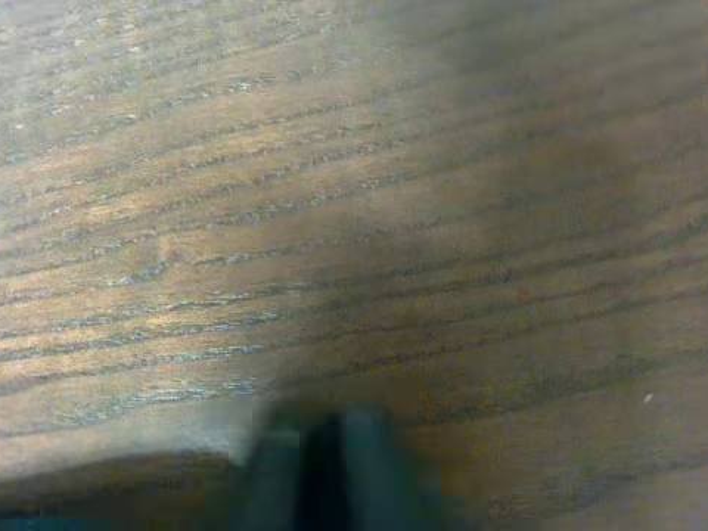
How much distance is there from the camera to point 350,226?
106 mm

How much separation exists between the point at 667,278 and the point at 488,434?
0.047m

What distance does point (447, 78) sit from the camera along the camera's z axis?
110 millimetres

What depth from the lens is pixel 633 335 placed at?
9.7 centimetres

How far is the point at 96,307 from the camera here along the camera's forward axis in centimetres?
10.8

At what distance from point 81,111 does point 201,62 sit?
0.111ft

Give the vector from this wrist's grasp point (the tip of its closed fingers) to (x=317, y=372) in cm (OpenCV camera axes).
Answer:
(0.0, -1.2, 0.6)

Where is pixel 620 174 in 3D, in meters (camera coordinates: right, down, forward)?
(0.055, -0.019, 0.103)

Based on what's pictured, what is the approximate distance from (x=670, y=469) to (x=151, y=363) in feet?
0.348

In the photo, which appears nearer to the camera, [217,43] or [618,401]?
[618,401]

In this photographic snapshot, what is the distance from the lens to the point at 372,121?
110 millimetres

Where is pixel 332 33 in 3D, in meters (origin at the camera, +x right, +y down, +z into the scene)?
(-0.005, -0.056, 0.115)

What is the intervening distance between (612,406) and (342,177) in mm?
71

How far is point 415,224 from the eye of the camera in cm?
10.5

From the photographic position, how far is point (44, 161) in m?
0.116

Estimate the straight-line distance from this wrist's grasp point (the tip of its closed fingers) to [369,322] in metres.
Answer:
0.026

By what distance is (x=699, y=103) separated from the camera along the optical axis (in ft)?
0.341

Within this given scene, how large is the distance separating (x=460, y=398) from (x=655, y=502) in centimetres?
3.9

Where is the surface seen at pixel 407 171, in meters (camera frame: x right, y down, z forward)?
(0.012, -0.021, 0.107)

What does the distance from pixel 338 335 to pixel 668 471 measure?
67 mm

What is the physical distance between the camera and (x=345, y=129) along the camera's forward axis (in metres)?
0.110

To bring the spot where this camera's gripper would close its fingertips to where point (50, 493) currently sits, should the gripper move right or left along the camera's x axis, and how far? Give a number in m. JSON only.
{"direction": "left", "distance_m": 0.060}

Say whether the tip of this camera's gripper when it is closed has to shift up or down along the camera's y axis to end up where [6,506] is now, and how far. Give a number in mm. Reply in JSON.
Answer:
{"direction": "down", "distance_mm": 20}
